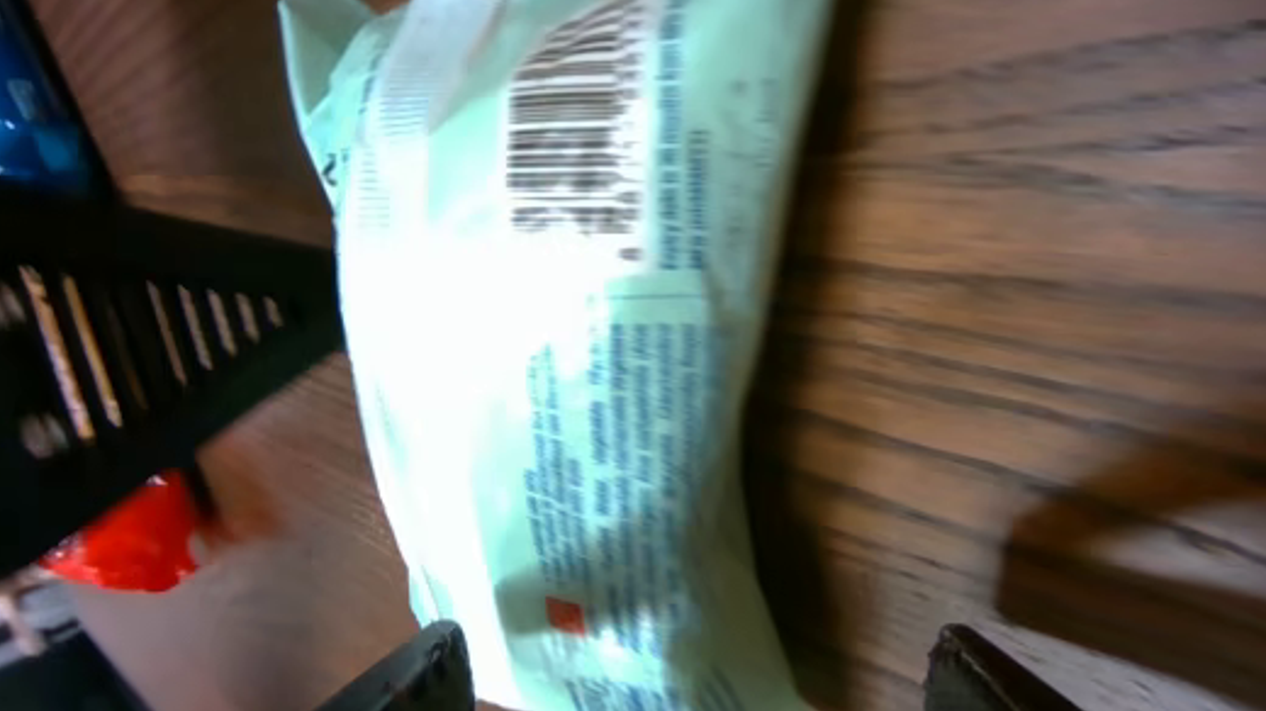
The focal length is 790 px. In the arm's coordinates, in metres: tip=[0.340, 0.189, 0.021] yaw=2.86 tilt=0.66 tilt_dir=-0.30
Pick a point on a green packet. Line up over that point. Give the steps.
Green packet: at (551, 120)
Where the gripper would land: (735, 626)
Offset right in the picture ≈ -0.023 m
Offset up in the picture ≈ 0.061 m
Picture right, in the arm's axes = (cos(yaw), sin(yaw)) = (cos(2.86), sin(2.86)) = (-0.961, 0.278)
Picture up, in the arm's axes = (-sin(yaw), cos(yaw)) = (-0.278, -0.961)
Move = offset right × picture right + offset up × picture up = -0.023 × (-0.961, 0.278) + 0.061 × (-0.278, -0.961) = (0.005, -0.065) m
Target = tip + move = (0.340, 0.189) + (0.005, -0.065) = (0.345, 0.124) m
Distance to move = √(0.005² + (-0.065)²) = 0.065 m
Lined up already (within 0.02 m)? 0.065 ≥ 0.02, so no
